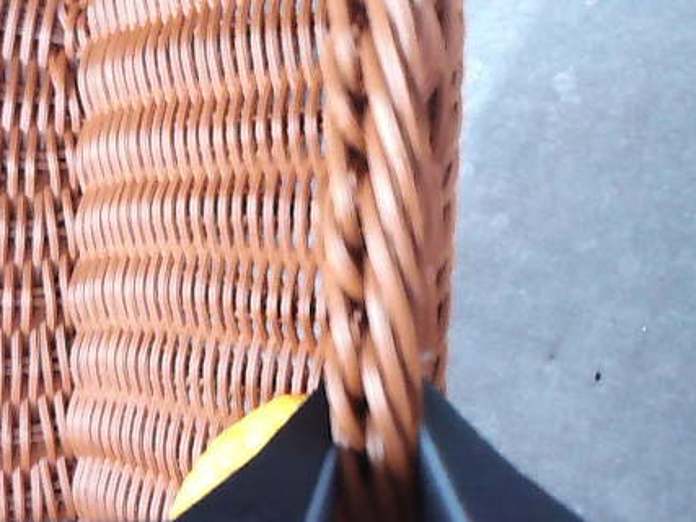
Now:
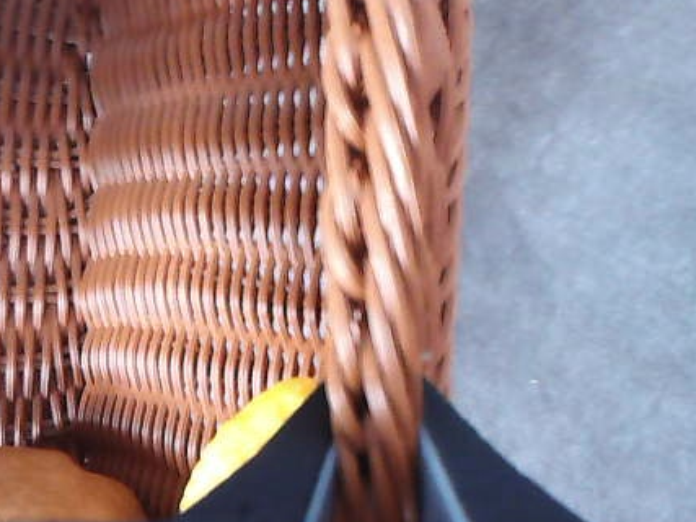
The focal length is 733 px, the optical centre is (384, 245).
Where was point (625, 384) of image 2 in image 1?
hidden
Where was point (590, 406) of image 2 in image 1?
out of view
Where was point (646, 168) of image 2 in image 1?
[467, 359]
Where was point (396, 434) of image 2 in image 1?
moved
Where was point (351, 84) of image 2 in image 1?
moved
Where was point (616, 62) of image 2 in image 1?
hidden
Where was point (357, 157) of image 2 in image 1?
moved
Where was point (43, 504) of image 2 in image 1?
out of view
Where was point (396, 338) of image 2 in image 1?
moved
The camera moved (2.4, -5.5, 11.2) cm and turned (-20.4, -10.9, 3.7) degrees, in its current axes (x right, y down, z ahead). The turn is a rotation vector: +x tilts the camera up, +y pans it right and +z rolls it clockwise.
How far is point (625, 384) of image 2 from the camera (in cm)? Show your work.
Same point in image 1: hidden, so can't triangulate
Depth by eye ≈ 25.7 cm
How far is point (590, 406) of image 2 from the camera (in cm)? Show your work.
Same point in image 1: out of view, so can't triangulate
Depth by eye ≈ 26.3 cm
